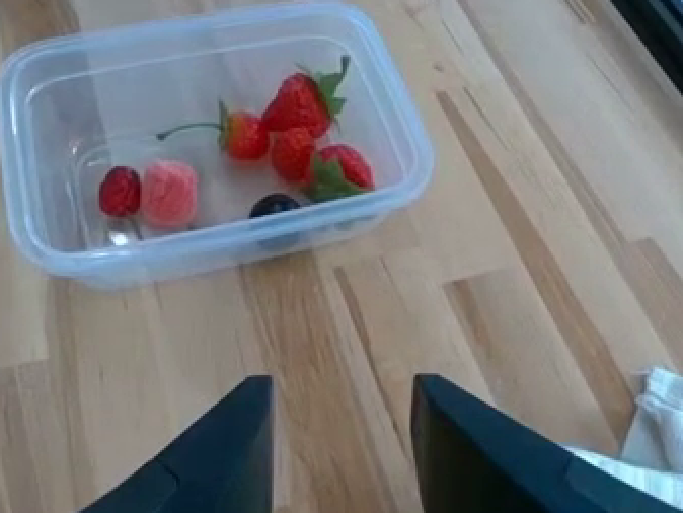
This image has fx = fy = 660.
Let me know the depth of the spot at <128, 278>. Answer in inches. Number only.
11.1
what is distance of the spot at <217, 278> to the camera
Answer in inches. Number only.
11.7
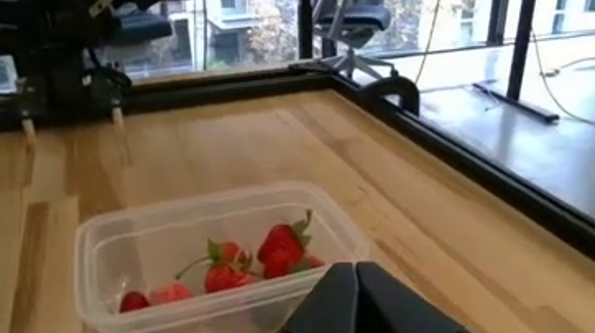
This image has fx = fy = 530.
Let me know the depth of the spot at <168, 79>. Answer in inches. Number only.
31.0
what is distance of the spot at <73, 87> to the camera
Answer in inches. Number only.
26.4
